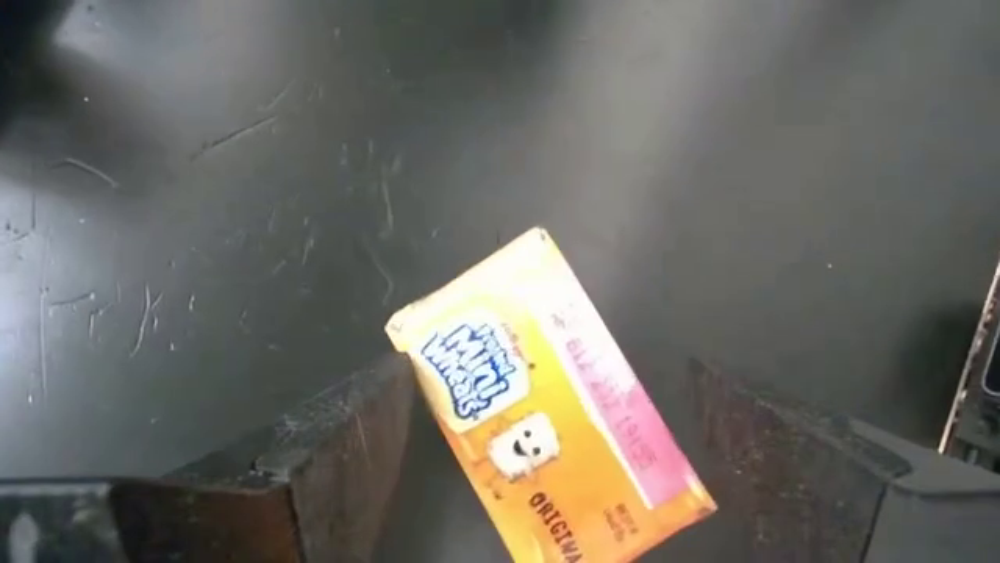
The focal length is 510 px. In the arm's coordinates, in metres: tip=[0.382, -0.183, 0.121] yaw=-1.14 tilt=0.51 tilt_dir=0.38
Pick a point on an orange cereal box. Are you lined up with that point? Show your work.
Orange cereal box: at (582, 476)
Where the gripper would land: (551, 374)
Error right in the picture ≈ 0.007 m
Error up in the picture ≈ -0.022 m
Picture right, in the arm's axes = (cos(yaw), sin(yaw)) = (cos(-1.14), sin(-1.14)) = (0.418, -0.909)
Picture up, in the arm's axes = (-sin(yaw), cos(yaw)) = (0.909, 0.418)
Move = error right × picture right + error up × picture up = 0.007 × (0.418, -0.909) + (-0.022) × (0.909, 0.418) = (-0.017, -0.016) m
Target = tip + move = (0.382, -0.183) + (-0.017, -0.016) = (0.365, -0.199) m
Distance to move = √((-0.017)² + (-0.016)²) = 0.023 m
Lined up (within 0.02 m)? 0.023 ≥ 0.02, so no
